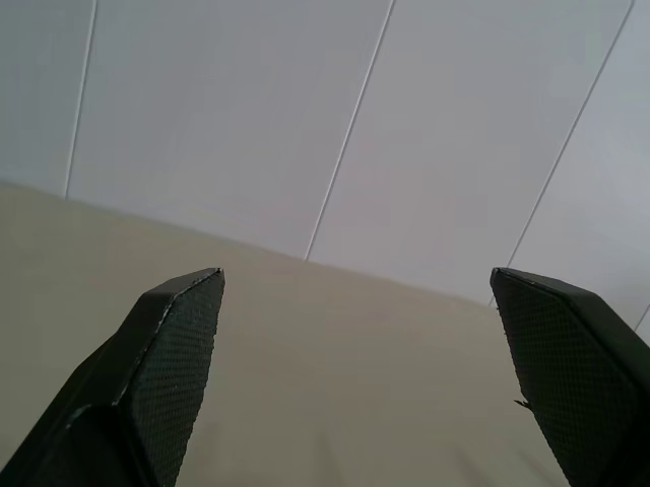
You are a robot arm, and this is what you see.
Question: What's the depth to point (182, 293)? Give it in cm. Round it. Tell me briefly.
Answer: Point (182, 293) appears at a camera distance of 8 cm.

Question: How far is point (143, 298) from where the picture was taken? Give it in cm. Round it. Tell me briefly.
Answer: Point (143, 298) has a depth from the camera of 8 cm.

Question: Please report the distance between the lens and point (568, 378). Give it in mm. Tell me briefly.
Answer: The camera is separated from point (568, 378) by 73 mm.

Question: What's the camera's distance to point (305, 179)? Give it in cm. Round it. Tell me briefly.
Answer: The depth of point (305, 179) is 64 cm.

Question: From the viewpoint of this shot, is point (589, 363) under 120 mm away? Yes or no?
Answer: Yes.

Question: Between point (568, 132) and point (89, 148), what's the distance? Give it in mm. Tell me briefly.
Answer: Going straight from point (568, 132) to point (89, 148) covers 770 mm.

